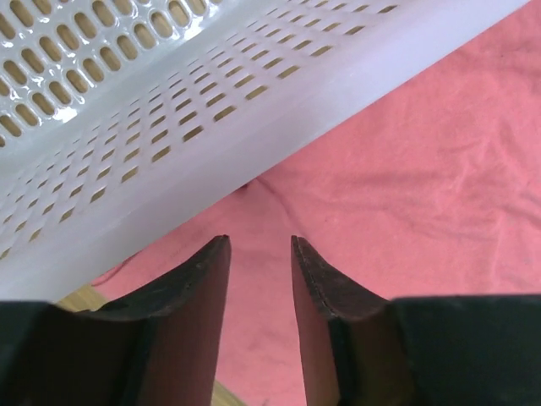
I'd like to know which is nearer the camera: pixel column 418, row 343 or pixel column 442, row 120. pixel column 418, row 343
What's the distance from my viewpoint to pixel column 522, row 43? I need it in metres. ~0.193 metres
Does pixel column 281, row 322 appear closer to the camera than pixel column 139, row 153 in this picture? no
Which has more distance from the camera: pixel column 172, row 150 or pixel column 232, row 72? pixel column 232, row 72
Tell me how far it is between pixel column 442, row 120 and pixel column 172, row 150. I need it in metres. ~0.176 metres
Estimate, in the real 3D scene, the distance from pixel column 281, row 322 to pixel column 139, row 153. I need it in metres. ~0.169 metres
